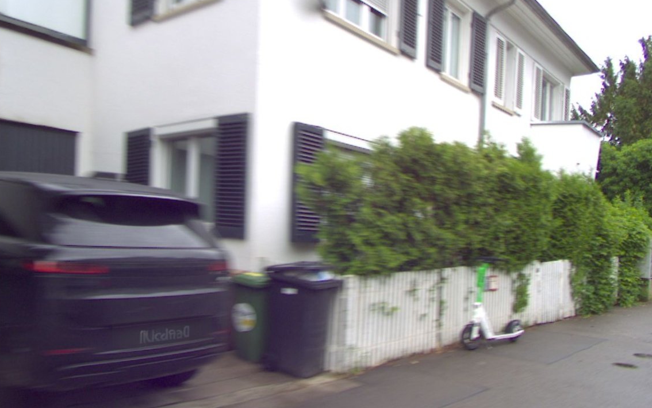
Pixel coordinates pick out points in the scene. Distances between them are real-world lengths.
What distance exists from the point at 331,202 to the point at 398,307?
139 cm

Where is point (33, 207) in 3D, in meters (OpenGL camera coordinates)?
(-2.01, -0.02, -3.72)

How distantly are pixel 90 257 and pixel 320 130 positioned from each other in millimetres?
4677

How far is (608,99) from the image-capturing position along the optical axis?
2686 centimetres

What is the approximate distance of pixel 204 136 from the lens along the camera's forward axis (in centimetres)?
813

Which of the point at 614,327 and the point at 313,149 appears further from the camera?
the point at 614,327

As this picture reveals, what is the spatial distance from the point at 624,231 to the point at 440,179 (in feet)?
25.5

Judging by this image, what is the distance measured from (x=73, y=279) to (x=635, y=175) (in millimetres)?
19384

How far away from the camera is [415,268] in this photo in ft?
22.6

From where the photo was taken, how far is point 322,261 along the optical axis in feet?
21.0

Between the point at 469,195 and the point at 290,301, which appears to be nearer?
the point at 290,301

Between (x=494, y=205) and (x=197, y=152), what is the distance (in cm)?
410

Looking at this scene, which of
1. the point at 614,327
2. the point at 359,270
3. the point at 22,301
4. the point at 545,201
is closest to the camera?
the point at 22,301

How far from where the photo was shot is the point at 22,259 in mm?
3484

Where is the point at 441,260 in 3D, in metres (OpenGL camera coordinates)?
(1.43, -0.69, -7.37)

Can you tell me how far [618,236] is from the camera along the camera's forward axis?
38.2ft

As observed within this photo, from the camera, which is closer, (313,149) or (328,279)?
(328,279)

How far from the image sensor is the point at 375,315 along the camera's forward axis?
6.28 m

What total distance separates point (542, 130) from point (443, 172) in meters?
9.60

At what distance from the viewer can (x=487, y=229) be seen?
8.02 metres

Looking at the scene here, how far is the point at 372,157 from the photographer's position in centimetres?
672

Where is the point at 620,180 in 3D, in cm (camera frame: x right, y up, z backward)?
(926, 66, -1961)

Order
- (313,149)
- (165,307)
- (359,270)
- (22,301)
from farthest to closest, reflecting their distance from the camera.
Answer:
(313,149) → (359,270) → (165,307) → (22,301)
